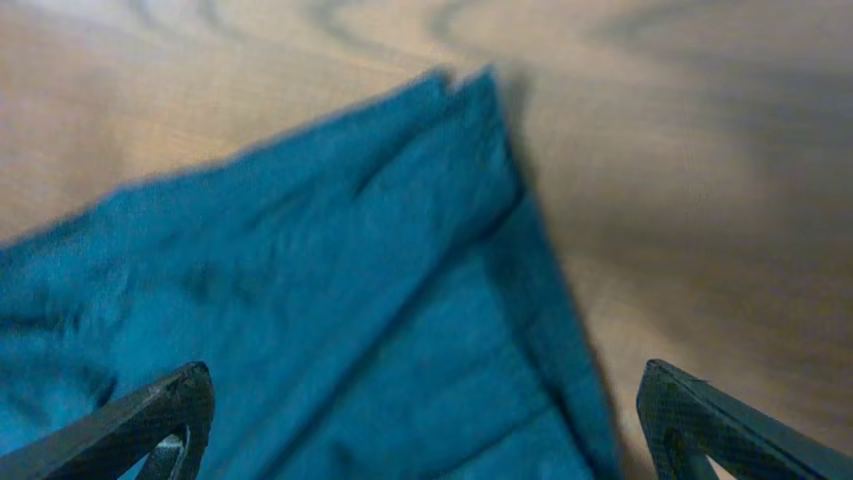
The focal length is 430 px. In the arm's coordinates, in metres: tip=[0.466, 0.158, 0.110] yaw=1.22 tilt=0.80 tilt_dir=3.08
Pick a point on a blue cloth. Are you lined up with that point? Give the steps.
Blue cloth: at (329, 266)
Spot straight below the gripper: (493, 390)
Gap right in the picture: about -0.088 m
Gap up in the picture: about 0.065 m
Picture right, in the arm's axes = (cos(yaw), sin(yaw)) = (cos(1.22), sin(1.22)) = (0.344, 0.939)
Picture up, in the arm's axes = (-sin(yaw), cos(yaw)) = (-0.939, 0.344)
Move = gap right * picture right + gap up * picture up = -0.088 * (0.344, 0.939) + 0.065 * (-0.939, 0.344) = (-0.091, -0.060) m
Goal = tip + move = (0.466, 0.158) + (-0.091, -0.060) = (0.375, 0.098) m
Length of the move = sqrt((-0.091)^2 + (-0.060)^2) = 0.109 m
Lined up (within 0.02 m)? 0.109 >= 0.02, so no
